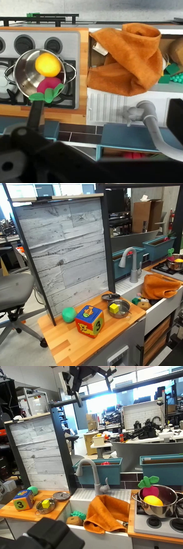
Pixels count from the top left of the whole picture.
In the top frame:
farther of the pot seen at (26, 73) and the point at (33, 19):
The point at (33, 19)
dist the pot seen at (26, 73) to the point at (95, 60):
198 mm
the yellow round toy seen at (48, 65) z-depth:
524 mm
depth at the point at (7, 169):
92 mm
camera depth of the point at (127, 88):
593 mm
